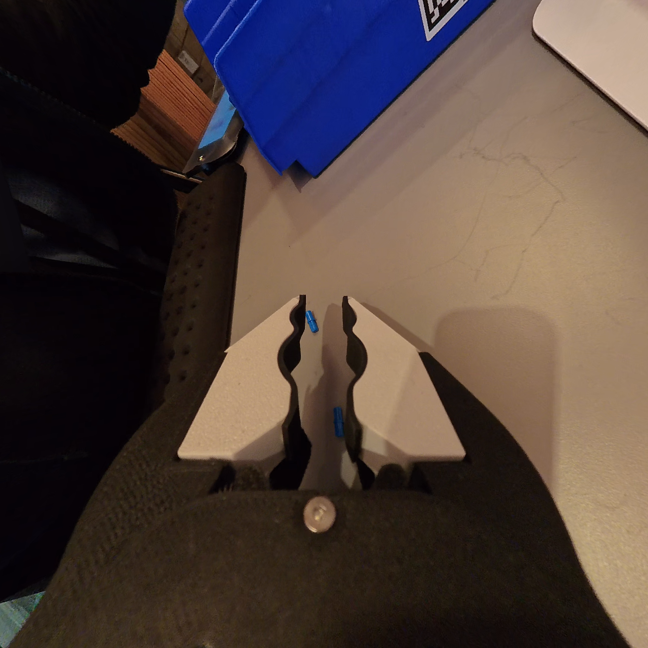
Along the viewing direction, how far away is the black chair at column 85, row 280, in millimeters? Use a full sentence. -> The distance from the camera to the black chair at column 85, row 280 is 232 millimeters.
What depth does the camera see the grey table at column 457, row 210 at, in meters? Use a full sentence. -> The grey table at column 457, row 210 is at a depth of 0.157 meters.
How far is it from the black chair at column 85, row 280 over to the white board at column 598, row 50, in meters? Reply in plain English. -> Straight-line distance, the black chair at column 85, row 280 to the white board at column 598, row 50: 0.365 meters.
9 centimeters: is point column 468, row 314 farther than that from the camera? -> yes
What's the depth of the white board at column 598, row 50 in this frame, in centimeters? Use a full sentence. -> The depth of the white board at column 598, row 50 is 13.7 centimeters.
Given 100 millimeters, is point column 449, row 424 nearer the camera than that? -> yes
